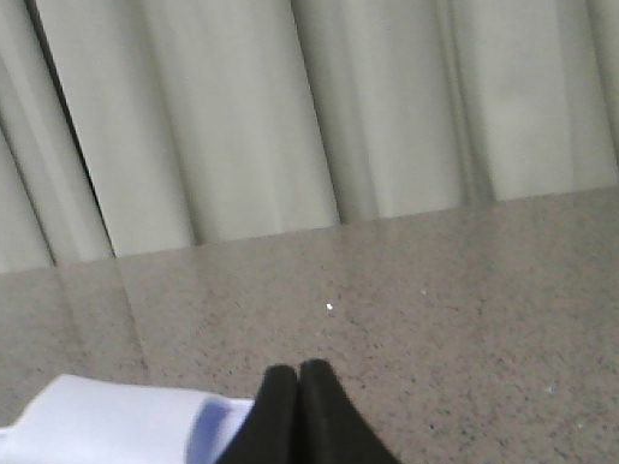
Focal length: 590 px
Q: Give the horizontal offset in the image from the fingertips to the slipper located at (x=91, y=453).
A. 0.087m to the left
B. 0.087m to the right
A: A. 0.087m to the left
Q: Would the jaws have to travel up or down in the wrist-cam image to be aimed directly at the slipper located at (x=91, y=453)?
A. up
B. down
A: B. down
Q: Measured only along the gripper's pointing direction, how far away from the fingertips is the slipper located at (x=91, y=453)?
A. 0.107m
B. 0.028m
C. 0.054m
A: A. 0.107m
